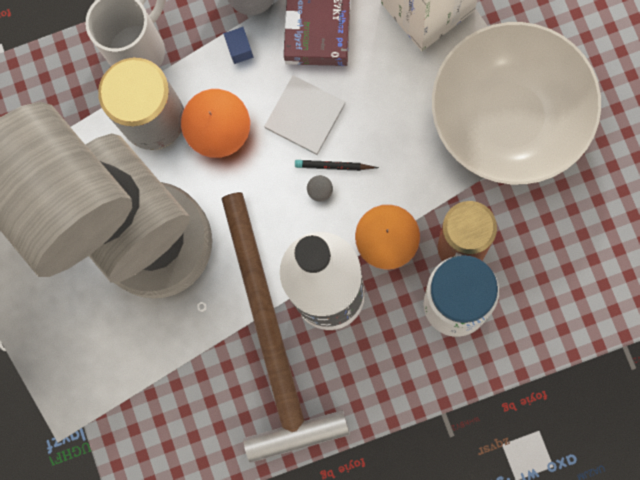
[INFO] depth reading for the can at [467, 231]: 114cm
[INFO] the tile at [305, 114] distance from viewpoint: 130cm
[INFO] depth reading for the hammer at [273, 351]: 124cm
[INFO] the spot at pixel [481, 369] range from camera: 125cm
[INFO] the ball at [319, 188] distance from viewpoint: 126cm
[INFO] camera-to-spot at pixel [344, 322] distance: 123cm
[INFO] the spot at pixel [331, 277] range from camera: 104cm
